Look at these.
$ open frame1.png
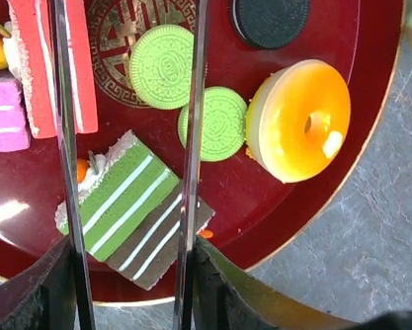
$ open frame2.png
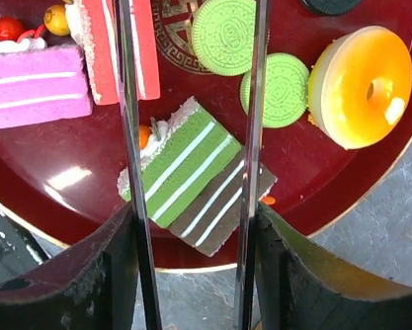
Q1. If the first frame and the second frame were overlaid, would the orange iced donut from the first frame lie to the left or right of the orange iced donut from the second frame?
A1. left

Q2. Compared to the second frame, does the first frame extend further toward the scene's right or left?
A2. right

